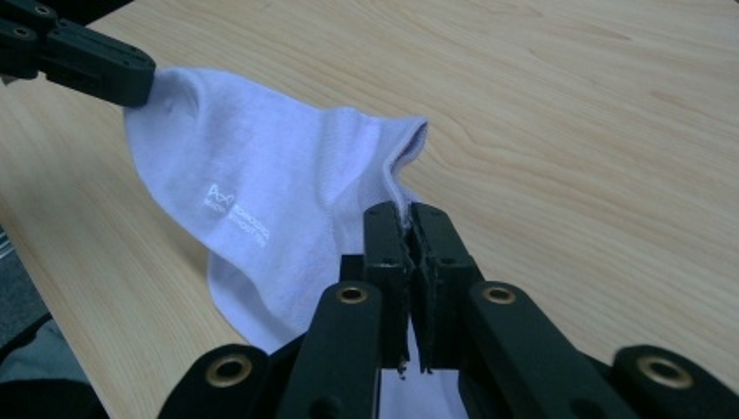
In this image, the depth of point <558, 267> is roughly 19.5cm.
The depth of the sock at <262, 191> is 17.3cm.
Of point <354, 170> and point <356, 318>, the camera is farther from point <354, 170>.
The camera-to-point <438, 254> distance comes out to 7.9cm.
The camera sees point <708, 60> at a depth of 26.6cm.
